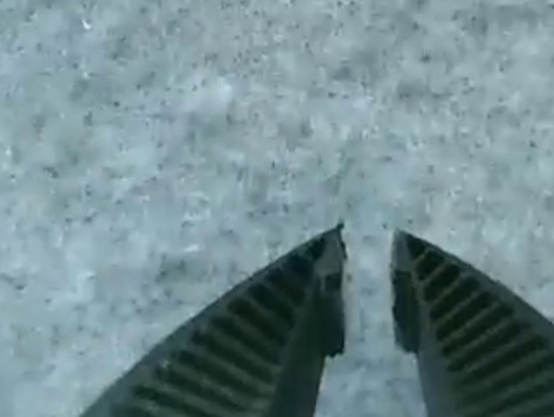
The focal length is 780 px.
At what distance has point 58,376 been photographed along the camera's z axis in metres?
0.164

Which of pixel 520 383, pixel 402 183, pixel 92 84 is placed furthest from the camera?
pixel 92 84

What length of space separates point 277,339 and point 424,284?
2.3cm

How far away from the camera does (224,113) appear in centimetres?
14.8

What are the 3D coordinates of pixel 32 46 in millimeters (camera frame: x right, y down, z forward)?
(-49, -33, 163)

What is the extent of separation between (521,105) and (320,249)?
1.62 inches

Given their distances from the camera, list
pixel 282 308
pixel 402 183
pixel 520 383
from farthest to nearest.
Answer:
pixel 402 183 → pixel 282 308 → pixel 520 383

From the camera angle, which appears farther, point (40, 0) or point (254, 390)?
point (40, 0)

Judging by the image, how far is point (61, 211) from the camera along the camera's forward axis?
0.162 m

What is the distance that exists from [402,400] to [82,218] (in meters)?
0.071

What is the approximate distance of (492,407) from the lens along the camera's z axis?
0.089 metres

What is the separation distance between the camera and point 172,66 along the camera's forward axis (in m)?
0.151

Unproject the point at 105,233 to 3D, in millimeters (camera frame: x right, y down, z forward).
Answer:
(-33, 5, 158)

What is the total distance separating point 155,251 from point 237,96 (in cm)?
3.3

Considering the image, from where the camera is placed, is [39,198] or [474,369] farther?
[39,198]

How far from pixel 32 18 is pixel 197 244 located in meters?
0.058

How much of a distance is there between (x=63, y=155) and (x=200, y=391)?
0.259 ft

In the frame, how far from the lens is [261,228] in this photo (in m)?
0.146

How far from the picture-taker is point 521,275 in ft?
0.420

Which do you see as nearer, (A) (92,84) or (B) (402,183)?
(B) (402,183)

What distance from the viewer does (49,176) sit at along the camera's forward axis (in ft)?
0.534

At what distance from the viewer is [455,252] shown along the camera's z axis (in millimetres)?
133

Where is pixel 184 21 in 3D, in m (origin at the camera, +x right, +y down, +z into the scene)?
(-0.018, -0.036, 0.150)
